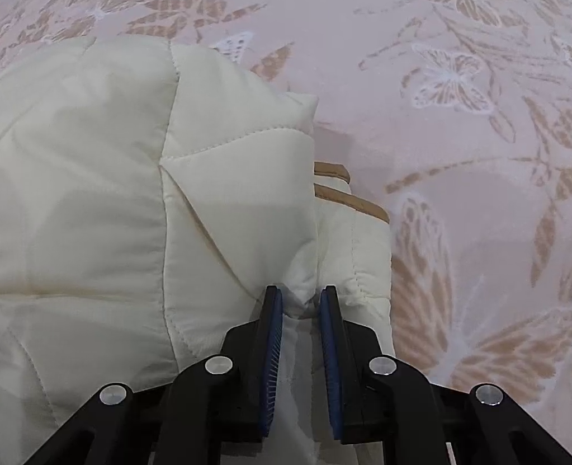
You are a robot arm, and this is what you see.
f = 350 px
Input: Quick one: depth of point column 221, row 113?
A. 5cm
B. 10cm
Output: B. 10cm
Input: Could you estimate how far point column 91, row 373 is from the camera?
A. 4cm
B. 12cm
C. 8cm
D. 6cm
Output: C. 8cm
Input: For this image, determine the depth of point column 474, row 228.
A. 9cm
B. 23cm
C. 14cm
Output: C. 14cm
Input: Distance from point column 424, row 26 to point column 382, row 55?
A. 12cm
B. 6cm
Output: B. 6cm
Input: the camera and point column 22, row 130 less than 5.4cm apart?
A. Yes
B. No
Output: B. No
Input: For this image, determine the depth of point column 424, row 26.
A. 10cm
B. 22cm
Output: B. 22cm
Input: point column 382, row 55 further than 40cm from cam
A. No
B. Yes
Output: A. No
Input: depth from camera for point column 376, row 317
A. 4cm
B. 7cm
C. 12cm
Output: C. 12cm
